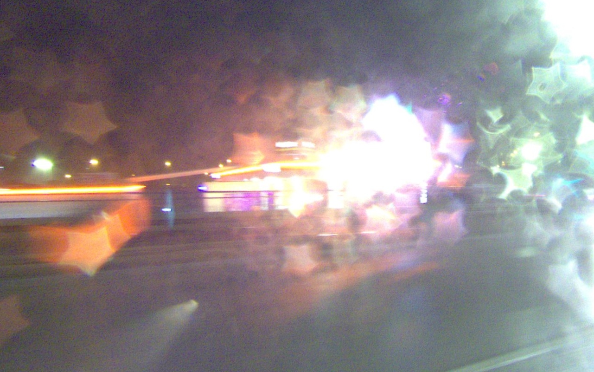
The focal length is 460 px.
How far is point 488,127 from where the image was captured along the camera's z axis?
47.8 feet

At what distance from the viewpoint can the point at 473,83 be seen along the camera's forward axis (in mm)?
13776

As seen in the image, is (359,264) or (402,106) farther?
(402,106)

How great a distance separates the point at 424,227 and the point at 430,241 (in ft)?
6.47

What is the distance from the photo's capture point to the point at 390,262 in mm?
8152

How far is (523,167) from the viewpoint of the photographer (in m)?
56.3

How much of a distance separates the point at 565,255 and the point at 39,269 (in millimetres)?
9545

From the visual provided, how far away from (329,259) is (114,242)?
530cm

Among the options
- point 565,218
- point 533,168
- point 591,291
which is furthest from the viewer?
point 533,168

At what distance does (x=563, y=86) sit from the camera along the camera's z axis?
1543cm

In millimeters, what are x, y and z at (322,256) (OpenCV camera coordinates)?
(492, 1291, 8723)

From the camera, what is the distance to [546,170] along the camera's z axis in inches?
2059

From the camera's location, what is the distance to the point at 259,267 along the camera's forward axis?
25.1 ft

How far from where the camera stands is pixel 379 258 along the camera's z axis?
842cm

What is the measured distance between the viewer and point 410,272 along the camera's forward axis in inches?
290

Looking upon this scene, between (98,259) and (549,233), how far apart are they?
11.2 meters

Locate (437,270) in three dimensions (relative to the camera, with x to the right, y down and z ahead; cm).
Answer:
(237, 136, 751)

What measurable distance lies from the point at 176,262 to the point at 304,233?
167 inches

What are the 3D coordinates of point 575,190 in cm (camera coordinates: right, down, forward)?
(1426, 21, 2217)

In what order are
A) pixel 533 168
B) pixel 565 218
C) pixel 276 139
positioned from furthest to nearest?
pixel 533 168, pixel 276 139, pixel 565 218

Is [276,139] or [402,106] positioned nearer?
[402,106]

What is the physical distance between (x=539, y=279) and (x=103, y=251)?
765cm
